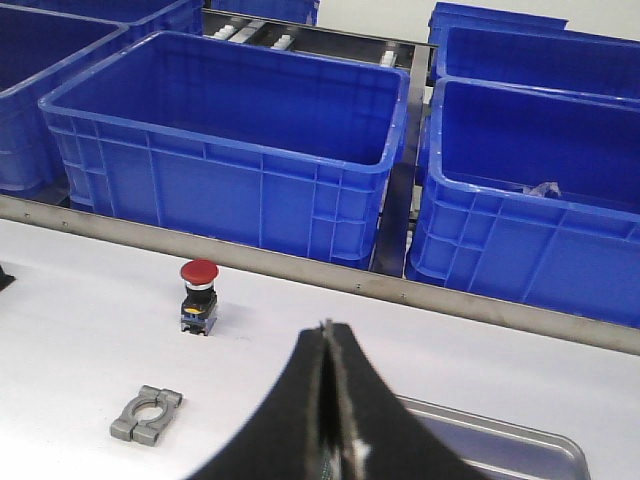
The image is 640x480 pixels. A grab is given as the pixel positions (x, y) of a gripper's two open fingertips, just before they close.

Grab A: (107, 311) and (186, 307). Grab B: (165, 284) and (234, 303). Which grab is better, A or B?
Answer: B

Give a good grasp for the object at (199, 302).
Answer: [[170, 294], [228, 292]]

